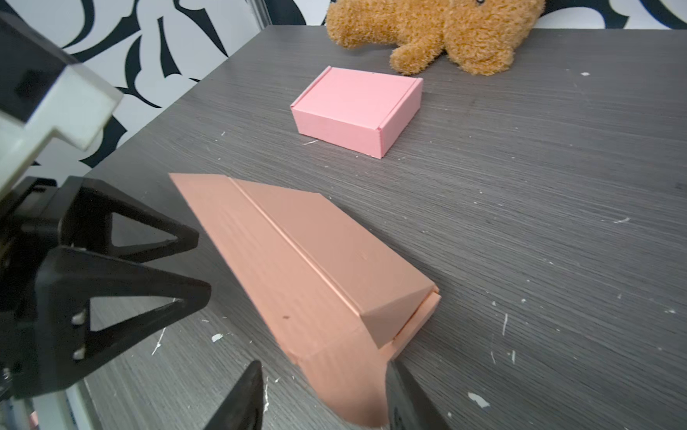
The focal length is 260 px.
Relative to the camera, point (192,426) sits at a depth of 0.21 m.
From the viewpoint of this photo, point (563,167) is 0.28 m away.
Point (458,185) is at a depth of 0.29 m.
